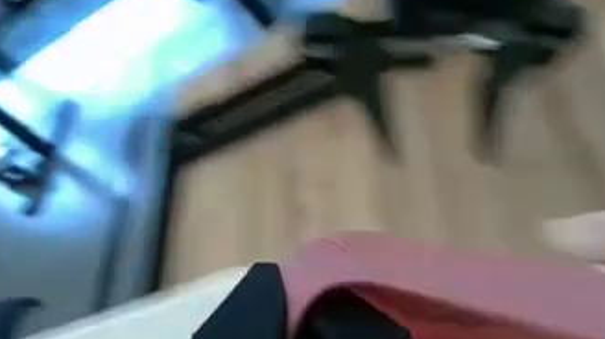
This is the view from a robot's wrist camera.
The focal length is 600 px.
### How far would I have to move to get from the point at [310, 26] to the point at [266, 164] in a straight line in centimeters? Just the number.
24.7

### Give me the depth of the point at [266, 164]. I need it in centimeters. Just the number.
63.6

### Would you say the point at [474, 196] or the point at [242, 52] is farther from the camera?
point at [242, 52]

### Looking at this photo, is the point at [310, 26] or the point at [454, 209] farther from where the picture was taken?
point at [454, 209]

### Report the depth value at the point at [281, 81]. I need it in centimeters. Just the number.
68.6

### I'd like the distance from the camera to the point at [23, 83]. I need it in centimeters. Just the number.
346.6

